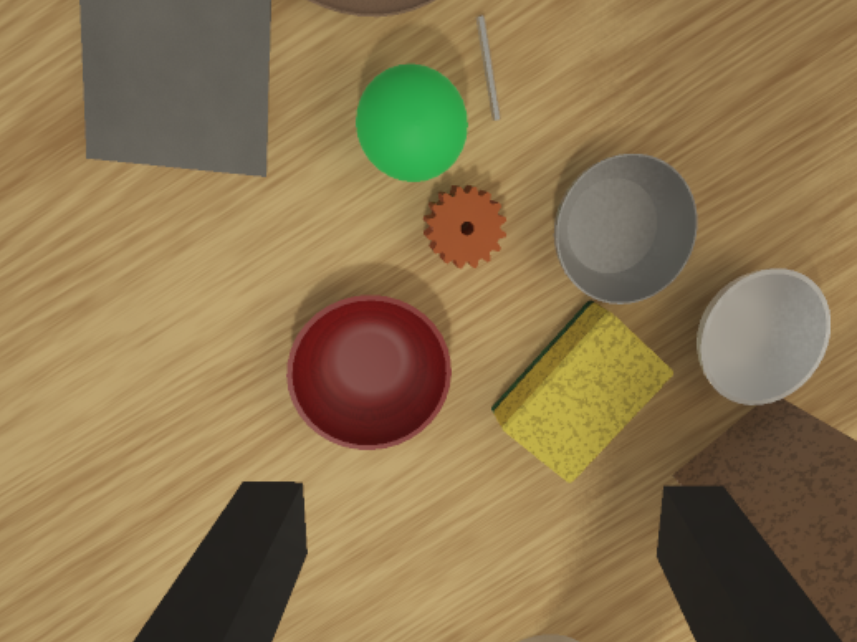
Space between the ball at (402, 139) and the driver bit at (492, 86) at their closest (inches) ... 1.0 inches
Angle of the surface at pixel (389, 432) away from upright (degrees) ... 29 deg
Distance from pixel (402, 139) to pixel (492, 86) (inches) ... 3.1 inches
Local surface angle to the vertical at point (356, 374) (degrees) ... 90 deg
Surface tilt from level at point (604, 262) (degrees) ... 0 deg
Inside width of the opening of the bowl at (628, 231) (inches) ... 3.2 inches
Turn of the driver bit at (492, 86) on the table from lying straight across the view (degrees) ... 79 deg
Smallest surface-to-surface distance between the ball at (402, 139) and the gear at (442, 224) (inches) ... 0.5 inches
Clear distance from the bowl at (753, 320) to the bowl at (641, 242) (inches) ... 1.2 inches
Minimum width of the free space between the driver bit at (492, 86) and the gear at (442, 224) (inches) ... 1.5 inches
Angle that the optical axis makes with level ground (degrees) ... 74 deg
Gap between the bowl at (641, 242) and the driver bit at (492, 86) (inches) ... 2.1 inches
